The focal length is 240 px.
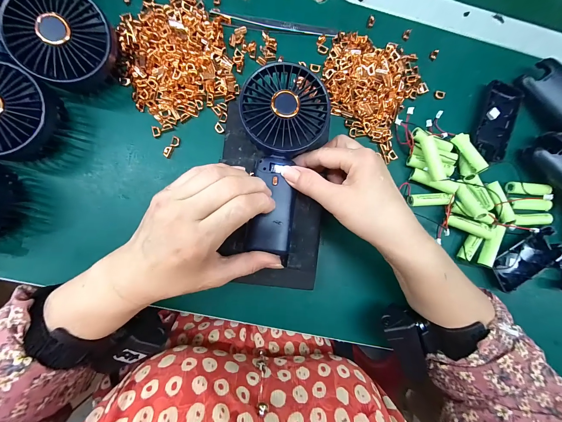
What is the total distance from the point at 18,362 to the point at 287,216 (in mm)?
228

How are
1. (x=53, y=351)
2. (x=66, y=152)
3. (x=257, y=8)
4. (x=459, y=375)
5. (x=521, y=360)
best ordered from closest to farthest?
(x=53, y=351) < (x=521, y=360) < (x=459, y=375) < (x=66, y=152) < (x=257, y=8)

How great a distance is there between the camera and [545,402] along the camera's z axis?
0.210 meters

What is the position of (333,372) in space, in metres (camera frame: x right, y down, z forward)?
(0.051, 0.157, 0.235)

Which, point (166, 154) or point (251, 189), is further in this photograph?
point (166, 154)

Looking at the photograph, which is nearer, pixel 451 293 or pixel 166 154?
pixel 451 293

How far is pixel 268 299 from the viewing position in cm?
27.6

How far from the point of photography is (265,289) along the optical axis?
0.276m

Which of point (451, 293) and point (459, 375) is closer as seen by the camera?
point (451, 293)

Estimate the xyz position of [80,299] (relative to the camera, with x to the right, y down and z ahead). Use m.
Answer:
(-0.155, 0.068, 0.188)

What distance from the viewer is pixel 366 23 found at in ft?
0.994

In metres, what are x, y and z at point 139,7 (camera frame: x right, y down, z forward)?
(-0.161, -0.231, 0.277)

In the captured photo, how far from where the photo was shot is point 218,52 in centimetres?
27.6

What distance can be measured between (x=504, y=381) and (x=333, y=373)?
146 mm

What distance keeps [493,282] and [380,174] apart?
228mm

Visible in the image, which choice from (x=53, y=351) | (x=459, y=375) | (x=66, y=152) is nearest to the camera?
(x=53, y=351)

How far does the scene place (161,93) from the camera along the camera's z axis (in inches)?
10.51

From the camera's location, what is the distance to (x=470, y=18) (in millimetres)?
322

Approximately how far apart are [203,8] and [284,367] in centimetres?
40.3

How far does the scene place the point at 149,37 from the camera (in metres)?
0.267

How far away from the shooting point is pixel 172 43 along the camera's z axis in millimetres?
267

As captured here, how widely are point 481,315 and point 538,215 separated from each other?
192 millimetres

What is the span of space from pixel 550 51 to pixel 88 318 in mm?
596
